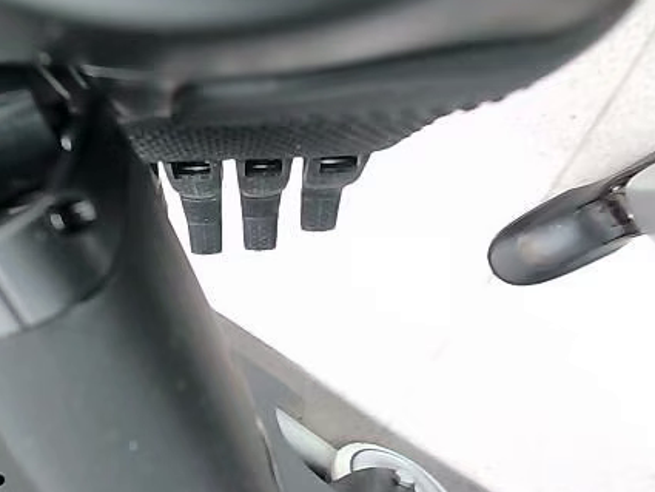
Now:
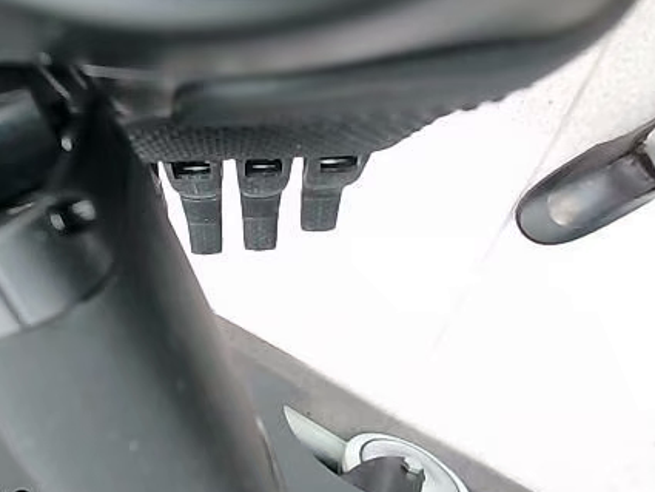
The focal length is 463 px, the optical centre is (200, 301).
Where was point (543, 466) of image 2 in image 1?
[537, 490]
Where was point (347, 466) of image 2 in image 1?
[336, 474]
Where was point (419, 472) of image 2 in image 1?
[410, 486]
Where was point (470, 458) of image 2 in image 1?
[463, 476]
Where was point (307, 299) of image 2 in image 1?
[308, 302]
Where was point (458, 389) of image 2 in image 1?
[456, 404]
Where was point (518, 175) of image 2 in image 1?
[535, 188]
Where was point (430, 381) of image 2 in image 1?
[428, 394]
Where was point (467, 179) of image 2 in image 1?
[482, 189]
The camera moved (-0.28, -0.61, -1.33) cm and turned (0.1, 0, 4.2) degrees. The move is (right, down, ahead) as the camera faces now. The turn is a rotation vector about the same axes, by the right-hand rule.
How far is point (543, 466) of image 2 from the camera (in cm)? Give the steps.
Same point in image 1: (537, 490)
Lens distortion: small
Without the rotation = (537, 490) rotated by (-0.1, 0, -4.2) degrees = (550, 466)
Shift in x = 550 - 543 = 7 px, too small to triangulate
Depth ≈ 46.7 cm
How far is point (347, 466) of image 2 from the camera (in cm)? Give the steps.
Same point in image 1: (336, 474)
Lens distortion: small
Without the rotation = (336, 474) rotated by (-0.1, 0, -4.2) degrees = (348, 464)
Shift in y = 464 - 466 = -2 px, too small to triangulate
Depth ≈ 48.2 cm
